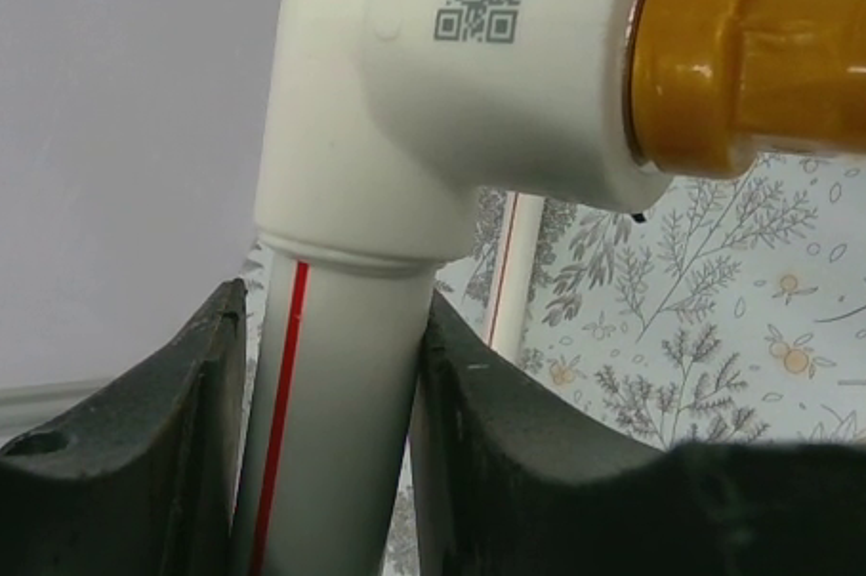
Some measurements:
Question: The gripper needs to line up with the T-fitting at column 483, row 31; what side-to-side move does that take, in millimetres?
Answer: About 19 mm to the right.

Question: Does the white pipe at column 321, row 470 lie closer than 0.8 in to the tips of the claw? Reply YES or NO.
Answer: NO

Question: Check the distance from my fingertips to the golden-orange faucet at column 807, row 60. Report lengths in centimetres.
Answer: It's 9.6 cm.

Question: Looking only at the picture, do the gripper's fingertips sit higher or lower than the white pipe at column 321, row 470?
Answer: In the picture, the gripper's fingertips appear higher than the white pipe at column 321, row 470.

